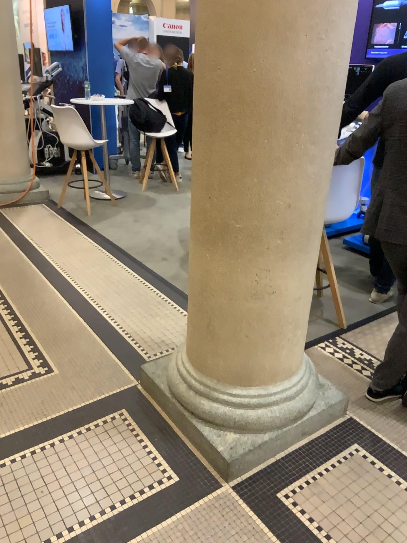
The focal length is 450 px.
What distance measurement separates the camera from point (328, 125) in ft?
4.98

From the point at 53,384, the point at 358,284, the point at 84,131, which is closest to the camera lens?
the point at 53,384

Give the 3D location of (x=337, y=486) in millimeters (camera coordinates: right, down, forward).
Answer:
(519, 844, 1776)

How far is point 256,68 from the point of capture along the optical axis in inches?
55.0

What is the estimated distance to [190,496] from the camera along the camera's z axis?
66.9 inches

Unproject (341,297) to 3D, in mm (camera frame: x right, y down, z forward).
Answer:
(994, 196, 3295)

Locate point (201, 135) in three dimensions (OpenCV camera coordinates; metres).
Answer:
(-0.01, -0.47, 1.59)

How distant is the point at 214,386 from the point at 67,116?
11.8 feet

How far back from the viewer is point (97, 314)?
2900 millimetres

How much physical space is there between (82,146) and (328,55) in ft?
11.9

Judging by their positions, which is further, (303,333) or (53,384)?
(53,384)

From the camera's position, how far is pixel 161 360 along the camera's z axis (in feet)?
7.43

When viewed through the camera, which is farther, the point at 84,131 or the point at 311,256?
the point at 84,131

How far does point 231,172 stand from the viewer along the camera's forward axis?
1.55 m

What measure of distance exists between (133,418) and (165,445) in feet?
0.74

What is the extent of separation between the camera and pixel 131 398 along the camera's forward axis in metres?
2.19

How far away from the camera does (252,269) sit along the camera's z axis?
1.67m

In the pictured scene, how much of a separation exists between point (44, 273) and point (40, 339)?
3.15 feet

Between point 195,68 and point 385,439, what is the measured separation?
1.73 m

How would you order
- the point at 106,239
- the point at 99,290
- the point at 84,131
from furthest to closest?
the point at 84,131, the point at 106,239, the point at 99,290

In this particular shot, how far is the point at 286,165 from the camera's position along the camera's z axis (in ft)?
4.98

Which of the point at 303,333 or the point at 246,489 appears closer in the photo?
the point at 246,489

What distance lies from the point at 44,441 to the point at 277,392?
39.8 inches
